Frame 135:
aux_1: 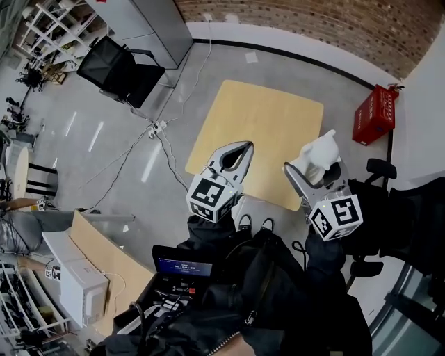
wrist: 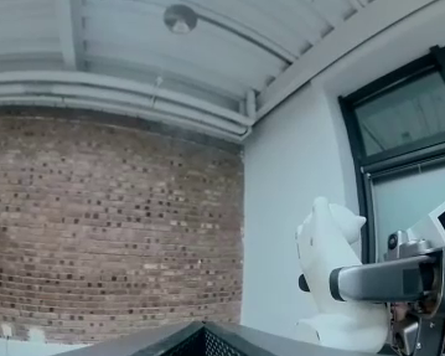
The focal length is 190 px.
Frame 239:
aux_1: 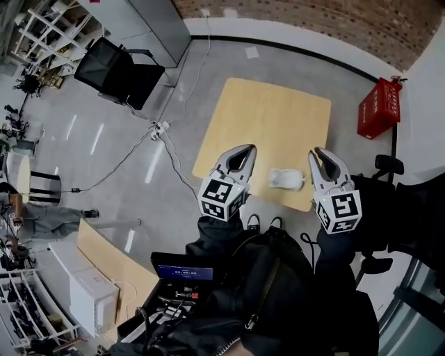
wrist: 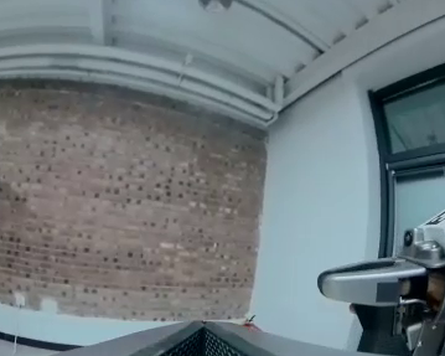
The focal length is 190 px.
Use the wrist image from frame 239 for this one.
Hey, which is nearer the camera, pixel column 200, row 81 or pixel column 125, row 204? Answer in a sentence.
Pixel column 125, row 204 is nearer.
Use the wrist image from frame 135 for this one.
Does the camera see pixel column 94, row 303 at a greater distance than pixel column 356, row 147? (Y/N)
N
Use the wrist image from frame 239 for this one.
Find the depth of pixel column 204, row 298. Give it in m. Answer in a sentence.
It's 1.52 m away.
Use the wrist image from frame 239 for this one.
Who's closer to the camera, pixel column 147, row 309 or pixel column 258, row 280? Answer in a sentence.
Pixel column 147, row 309 is closer.
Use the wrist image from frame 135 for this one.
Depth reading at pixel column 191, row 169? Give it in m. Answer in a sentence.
The depth is 1.90 m.
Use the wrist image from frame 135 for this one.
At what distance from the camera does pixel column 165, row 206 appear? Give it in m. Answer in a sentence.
It's about 1.64 m away.
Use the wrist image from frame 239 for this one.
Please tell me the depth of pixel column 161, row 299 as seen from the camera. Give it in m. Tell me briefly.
1.35 m.
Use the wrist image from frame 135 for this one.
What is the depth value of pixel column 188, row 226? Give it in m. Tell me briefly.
1.69 m or so.
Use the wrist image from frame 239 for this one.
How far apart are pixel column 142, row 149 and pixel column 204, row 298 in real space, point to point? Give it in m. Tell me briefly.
Close to 1.51 m.
